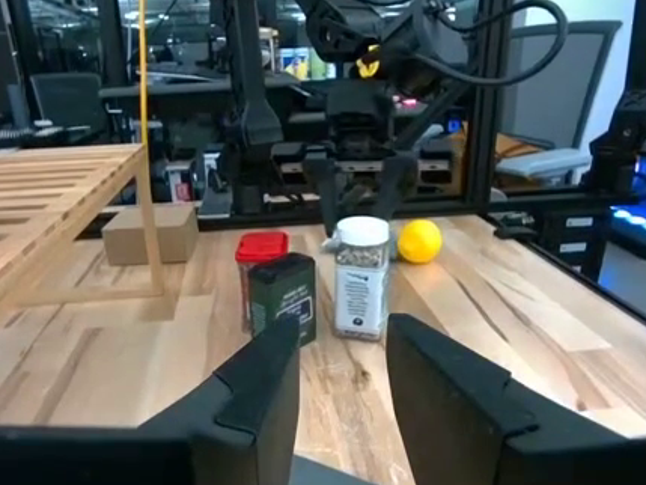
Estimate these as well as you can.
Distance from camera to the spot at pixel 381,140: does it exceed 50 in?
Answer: No.
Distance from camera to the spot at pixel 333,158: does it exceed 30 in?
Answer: No.
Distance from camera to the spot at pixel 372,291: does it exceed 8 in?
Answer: Yes.
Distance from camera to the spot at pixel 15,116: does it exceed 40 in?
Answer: Yes.
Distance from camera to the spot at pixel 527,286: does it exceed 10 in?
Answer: Yes.
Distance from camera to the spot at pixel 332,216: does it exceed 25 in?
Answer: No.
